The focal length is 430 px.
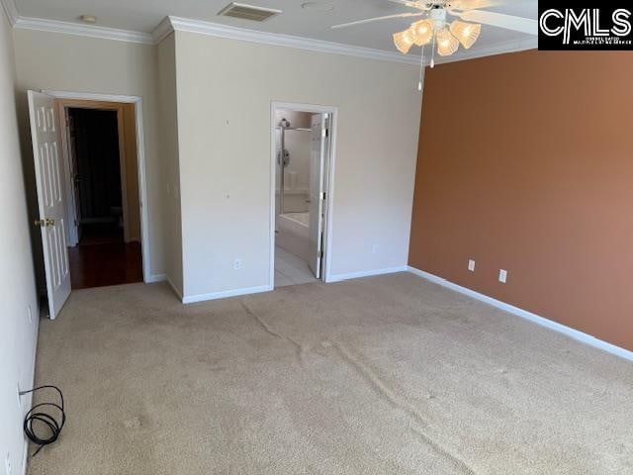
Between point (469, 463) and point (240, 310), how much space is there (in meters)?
2.49

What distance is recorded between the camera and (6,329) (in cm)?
202

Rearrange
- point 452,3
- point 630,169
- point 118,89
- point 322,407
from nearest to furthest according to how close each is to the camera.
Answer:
point 452,3
point 322,407
point 630,169
point 118,89

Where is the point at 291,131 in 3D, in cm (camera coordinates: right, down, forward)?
(-44, -186, 759)

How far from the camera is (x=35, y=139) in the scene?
350 cm

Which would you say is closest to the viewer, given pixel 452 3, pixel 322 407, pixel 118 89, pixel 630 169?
pixel 452 3

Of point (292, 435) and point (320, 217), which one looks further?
point (320, 217)

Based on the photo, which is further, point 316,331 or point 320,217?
point 320,217

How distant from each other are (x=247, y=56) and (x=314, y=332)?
2.62 metres

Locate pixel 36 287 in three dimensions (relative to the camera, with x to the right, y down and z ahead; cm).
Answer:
(-251, 45, 389)

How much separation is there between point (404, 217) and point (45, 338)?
3.97m

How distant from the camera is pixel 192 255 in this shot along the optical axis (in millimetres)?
4227

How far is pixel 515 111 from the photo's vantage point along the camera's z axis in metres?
4.12

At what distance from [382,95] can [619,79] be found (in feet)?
7.42

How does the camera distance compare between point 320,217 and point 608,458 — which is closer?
point 608,458

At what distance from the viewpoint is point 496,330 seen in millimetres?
3930

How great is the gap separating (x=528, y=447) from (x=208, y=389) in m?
1.94

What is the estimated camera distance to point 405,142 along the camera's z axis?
17.1 ft

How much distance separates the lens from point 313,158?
17.3 feet

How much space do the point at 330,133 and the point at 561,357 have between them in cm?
304

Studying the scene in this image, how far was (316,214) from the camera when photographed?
204 inches

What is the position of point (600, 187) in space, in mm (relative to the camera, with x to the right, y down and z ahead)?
(2317, -407, 3539)

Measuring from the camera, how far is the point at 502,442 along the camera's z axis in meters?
2.44
